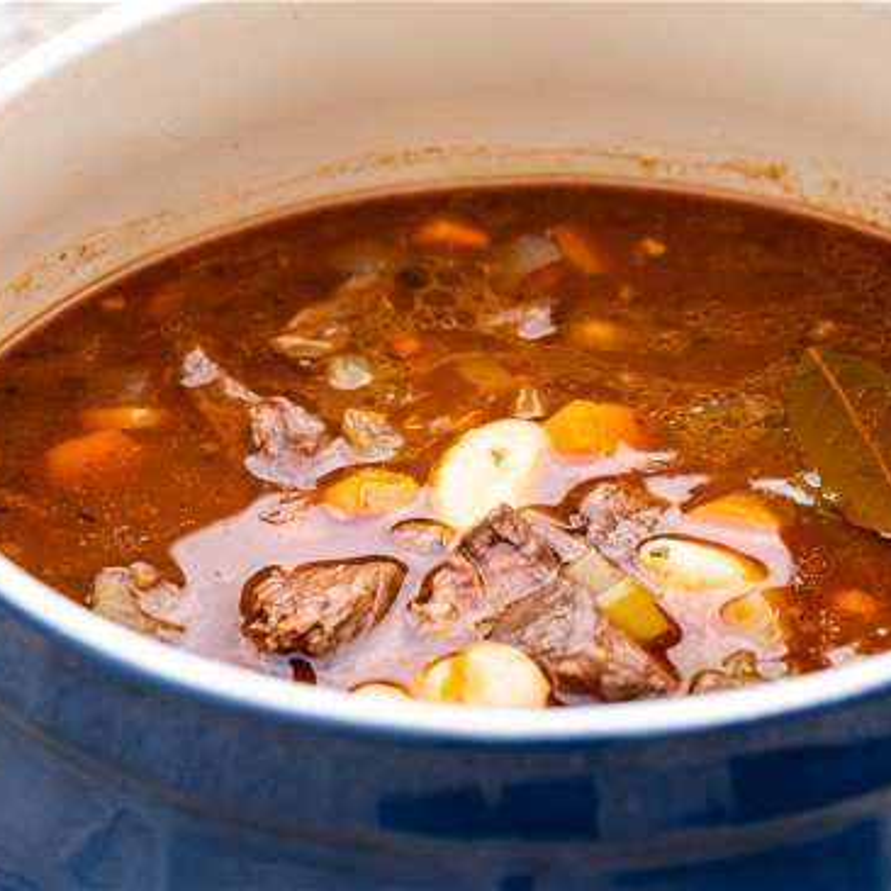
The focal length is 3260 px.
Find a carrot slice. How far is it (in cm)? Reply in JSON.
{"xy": [595, 429], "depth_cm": 55.4}
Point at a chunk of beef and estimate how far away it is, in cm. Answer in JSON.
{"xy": [580, 646], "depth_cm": 48.7}
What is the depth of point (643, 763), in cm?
42.7
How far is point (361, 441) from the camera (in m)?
0.554
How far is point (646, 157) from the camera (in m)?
0.620
